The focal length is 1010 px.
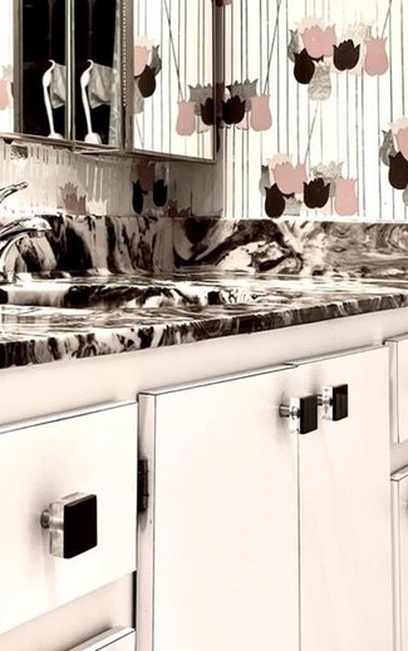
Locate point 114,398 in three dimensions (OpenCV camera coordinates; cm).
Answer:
(-8, 6, 86)

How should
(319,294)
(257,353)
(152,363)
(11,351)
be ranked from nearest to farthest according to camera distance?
1. (11,351)
2. (152,363)
3. (257,353)
4. (319,294)

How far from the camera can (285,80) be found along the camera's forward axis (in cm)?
196

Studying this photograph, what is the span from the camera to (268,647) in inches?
42.9

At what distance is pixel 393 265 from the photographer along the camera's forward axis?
1838mm

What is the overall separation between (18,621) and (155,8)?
1.44 metres

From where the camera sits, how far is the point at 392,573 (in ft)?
4.80

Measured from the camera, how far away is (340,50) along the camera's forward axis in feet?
6.23

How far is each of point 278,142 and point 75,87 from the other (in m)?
0.44

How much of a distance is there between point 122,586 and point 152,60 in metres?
1.27

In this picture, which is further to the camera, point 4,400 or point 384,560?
point 384,560

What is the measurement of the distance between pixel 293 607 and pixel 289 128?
1.08m

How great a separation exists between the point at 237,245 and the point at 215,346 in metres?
1.02

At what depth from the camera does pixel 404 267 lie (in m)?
1.82

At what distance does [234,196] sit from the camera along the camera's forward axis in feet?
6.69

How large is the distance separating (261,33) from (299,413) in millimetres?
1089

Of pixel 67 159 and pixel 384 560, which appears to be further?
pixel 67 159

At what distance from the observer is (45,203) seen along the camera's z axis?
1774 mm

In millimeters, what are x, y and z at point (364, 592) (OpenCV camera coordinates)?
(213, 356, 1357)

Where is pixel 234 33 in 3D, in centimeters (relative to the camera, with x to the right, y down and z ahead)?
(6, -59, 202)

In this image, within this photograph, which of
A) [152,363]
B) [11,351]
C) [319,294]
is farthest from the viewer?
[319,294]

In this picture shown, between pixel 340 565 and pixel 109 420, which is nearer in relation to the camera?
pixel 109 420

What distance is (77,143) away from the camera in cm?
175
